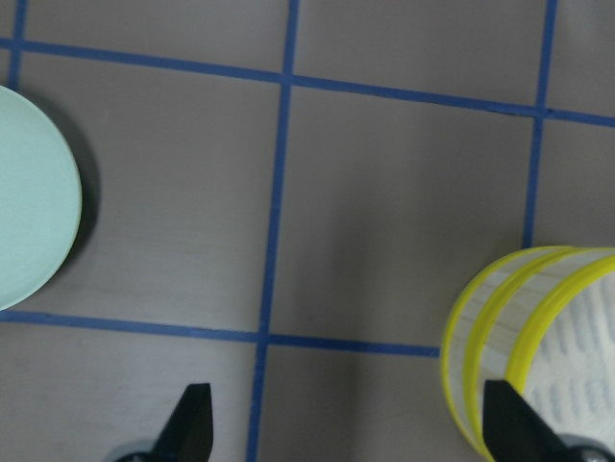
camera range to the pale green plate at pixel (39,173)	39.1 cm
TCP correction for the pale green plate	25.1 cm left / 8.4 cm up
